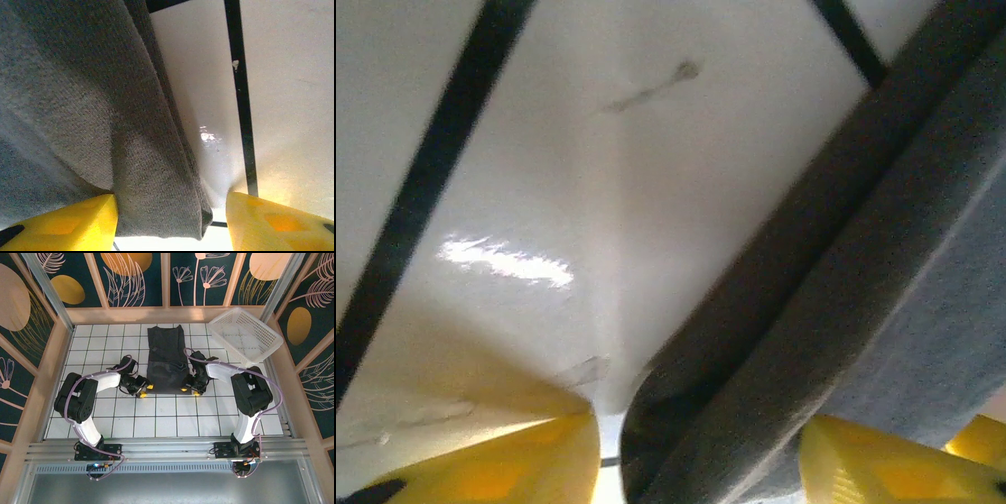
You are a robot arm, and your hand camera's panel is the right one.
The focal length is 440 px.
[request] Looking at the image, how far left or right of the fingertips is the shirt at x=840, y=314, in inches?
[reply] right: 1.0 in
